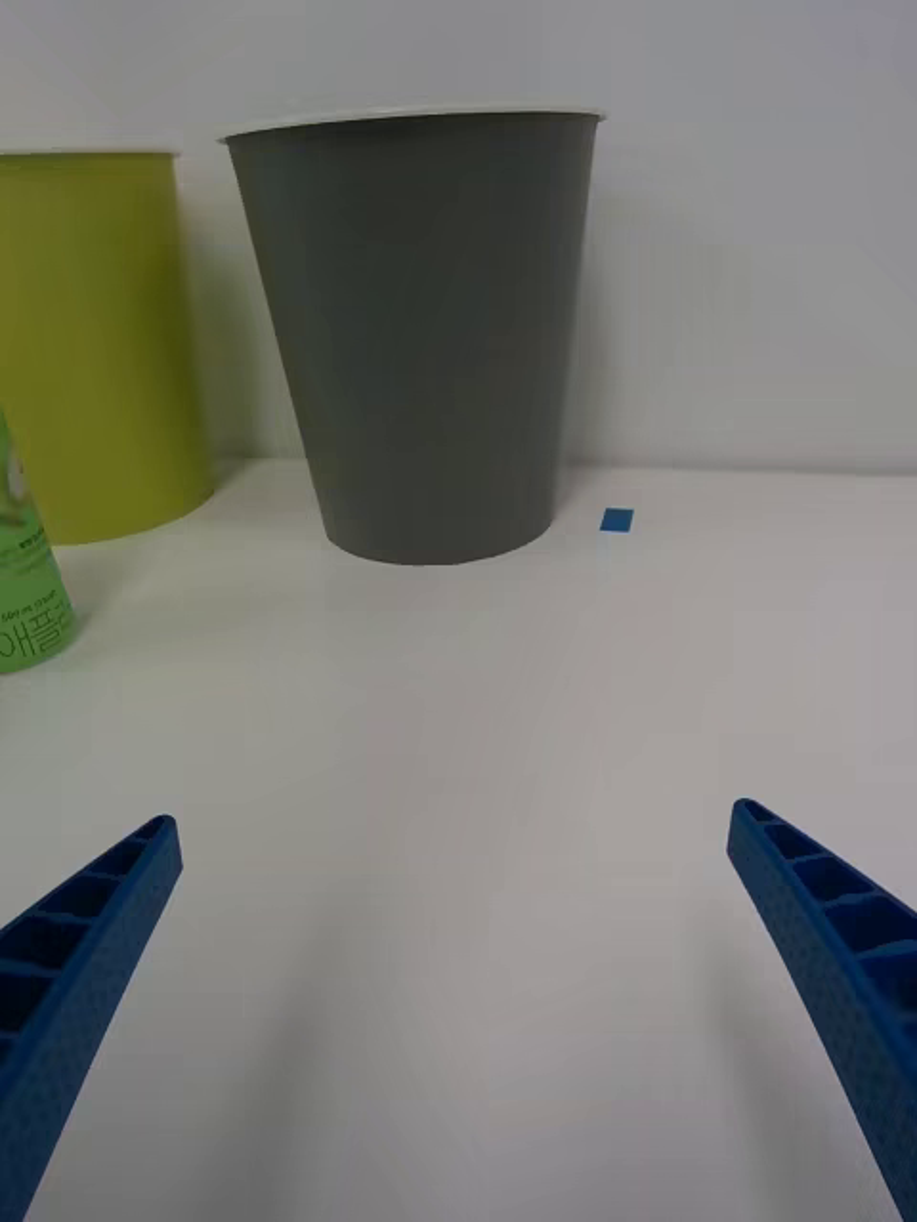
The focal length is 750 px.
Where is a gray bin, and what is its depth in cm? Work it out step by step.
Pixel: (421, 316)
Endpoints: (413, 116), (432, 562)
Size in pixels = sqrt((432 - 413)**2 + (562 - 116)**2) = 446 px
Actual size ~ 22.8 cm
Depth = focal length * actual size / size in pixels = 750 * 22.8 / 446 = 38.3 cm
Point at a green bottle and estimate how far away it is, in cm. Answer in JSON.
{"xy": [37, 613], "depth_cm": 37.0}
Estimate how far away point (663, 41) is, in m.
0.444
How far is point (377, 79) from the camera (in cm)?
48.3
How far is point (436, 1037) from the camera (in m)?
0.205
